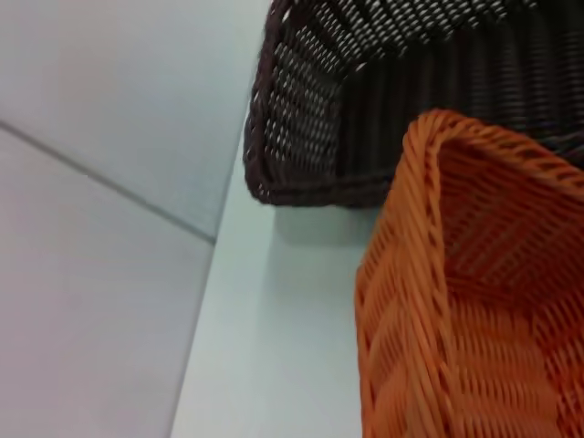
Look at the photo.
When the point at [36, 291] and the point at [258, 265] are compared by camera distance, the farther is the point at [258, 265].
The point at [117, 422] has a depth from the camera of 468 millimetres.
The point at [60, 20] appears at a camera distance of 473 millimetres.
